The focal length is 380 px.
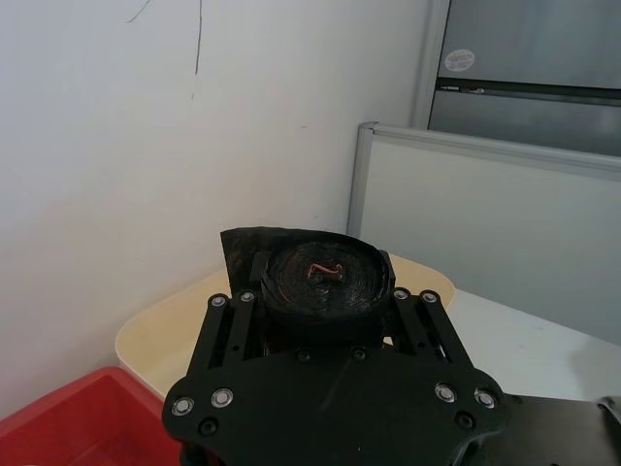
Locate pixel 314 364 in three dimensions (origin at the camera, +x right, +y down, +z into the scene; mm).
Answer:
(2, 43, 126)

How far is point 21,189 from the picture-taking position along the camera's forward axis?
30.6cm

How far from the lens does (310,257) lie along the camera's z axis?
0.525ft

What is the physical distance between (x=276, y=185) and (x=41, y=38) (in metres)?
0.336

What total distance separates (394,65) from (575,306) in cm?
54.5

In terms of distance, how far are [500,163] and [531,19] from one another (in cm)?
34.1

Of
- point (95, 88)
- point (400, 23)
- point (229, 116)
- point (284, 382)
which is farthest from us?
point (400, 23)

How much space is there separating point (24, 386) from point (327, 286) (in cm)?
36.5

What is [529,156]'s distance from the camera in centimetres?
58.9

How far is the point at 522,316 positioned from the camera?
0.618m

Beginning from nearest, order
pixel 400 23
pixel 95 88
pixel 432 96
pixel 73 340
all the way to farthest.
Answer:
pixel 95 88
pixel 73 340
pixel 400 23
pixel 432 96

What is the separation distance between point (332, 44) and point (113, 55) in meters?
0.341

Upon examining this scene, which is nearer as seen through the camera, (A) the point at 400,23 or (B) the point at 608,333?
(B) the point at 608,333

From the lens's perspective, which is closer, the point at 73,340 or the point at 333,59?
the point at 73,340

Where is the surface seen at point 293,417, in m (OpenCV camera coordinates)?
(-0.005, 0.053, 0.109)

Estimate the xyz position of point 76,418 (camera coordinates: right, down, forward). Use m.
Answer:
(-0.189, 0.149, 0.306)

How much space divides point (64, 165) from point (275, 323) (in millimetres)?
284

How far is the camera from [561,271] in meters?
0.625

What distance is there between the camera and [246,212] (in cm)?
53.9

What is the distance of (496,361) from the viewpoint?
511mm

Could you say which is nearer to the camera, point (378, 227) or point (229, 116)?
point (229, 116)

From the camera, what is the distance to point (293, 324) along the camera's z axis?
13.9cm

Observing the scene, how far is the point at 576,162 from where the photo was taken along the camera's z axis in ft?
1.836
